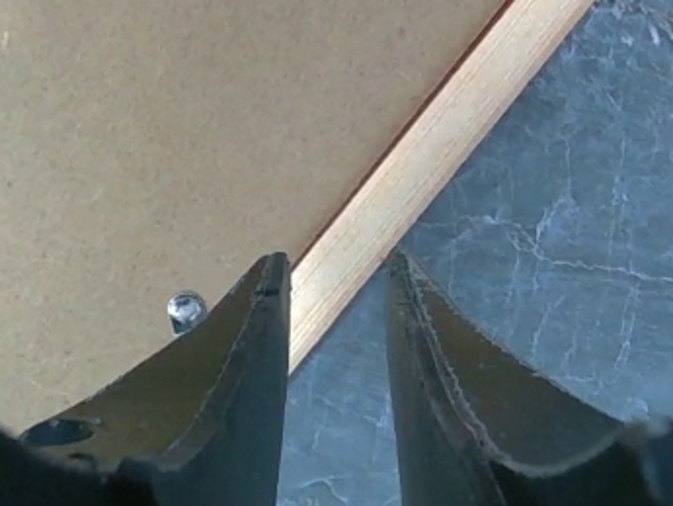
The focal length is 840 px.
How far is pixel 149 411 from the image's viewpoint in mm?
81

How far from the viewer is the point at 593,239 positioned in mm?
214

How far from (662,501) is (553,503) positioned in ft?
0.043

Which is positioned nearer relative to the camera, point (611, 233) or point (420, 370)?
point (420, 370)

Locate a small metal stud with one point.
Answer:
[186,313]

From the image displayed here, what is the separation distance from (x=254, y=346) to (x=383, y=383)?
0.380 ft

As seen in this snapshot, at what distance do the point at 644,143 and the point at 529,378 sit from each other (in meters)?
0.138

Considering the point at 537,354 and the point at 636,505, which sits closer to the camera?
the point at 636,505

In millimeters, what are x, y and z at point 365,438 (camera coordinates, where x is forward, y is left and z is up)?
(217, -7, -46)

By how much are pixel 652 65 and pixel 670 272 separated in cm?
5.4

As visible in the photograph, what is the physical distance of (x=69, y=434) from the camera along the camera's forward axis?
0.074 m

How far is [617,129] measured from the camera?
20.8 cm

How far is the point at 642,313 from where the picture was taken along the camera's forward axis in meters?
0.220

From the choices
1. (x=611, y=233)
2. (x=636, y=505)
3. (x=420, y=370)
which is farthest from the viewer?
(x=611, y=233)

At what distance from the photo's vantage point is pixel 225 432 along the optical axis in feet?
0.251

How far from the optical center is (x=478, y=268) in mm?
211

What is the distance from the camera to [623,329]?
0.724ft

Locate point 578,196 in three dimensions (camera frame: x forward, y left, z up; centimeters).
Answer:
(21.0, -6.1, 1.4)
